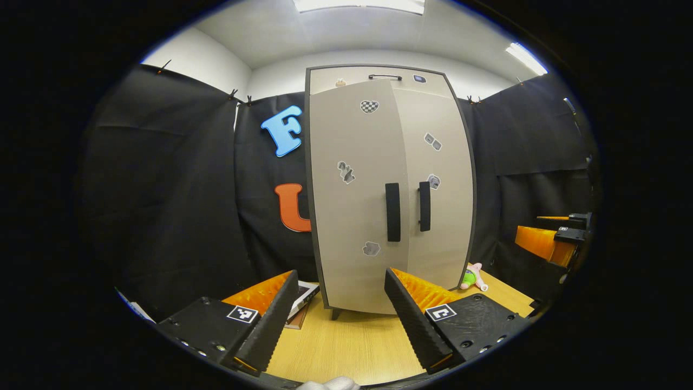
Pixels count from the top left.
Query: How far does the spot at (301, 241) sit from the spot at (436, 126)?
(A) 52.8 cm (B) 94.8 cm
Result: B
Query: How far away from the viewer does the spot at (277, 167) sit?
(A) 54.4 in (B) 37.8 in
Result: B
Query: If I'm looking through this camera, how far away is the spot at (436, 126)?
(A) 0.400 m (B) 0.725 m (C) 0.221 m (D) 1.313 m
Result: A
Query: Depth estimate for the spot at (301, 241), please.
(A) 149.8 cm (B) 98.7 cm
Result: B
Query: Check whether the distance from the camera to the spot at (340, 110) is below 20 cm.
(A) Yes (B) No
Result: B
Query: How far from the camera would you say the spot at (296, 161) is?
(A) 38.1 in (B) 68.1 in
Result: A
